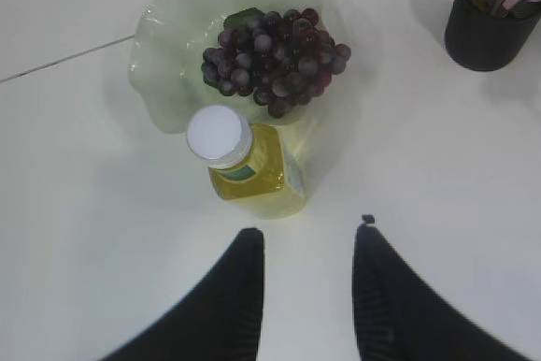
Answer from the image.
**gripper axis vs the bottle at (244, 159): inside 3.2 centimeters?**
Nope

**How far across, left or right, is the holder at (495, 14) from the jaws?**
18.0 centimeters to the right

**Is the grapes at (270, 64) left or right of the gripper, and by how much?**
3.5 centimeters to the left

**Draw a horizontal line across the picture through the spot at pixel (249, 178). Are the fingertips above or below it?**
Below

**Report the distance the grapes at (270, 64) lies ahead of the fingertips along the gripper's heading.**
36.1 centimeters

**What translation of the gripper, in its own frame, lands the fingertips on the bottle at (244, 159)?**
4.2 centimeters to the left, then 5.1 centimeters down, then 19.0 centimeters forward

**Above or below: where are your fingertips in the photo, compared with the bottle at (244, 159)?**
Below

